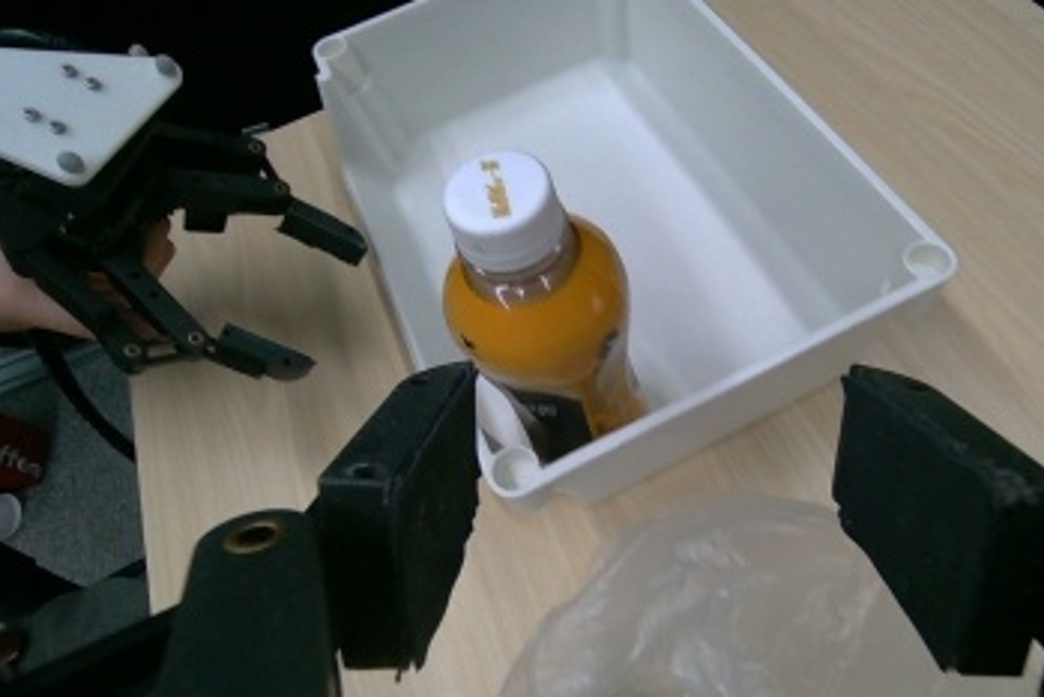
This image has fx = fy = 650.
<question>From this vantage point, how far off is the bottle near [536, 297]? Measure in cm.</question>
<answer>The bottle near [536, 297] sits about 18.6 cm away.</answer>
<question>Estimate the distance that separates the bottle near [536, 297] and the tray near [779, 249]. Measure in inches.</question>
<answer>I'd say 8.0 in.</answer>
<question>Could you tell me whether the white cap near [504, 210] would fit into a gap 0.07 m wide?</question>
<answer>Yes.</answer>
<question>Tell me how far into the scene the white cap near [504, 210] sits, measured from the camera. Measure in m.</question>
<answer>It's 0.165 m away.</answer>
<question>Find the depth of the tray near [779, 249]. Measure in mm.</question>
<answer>Roughly 347 mm from the viewpoint.</answer>
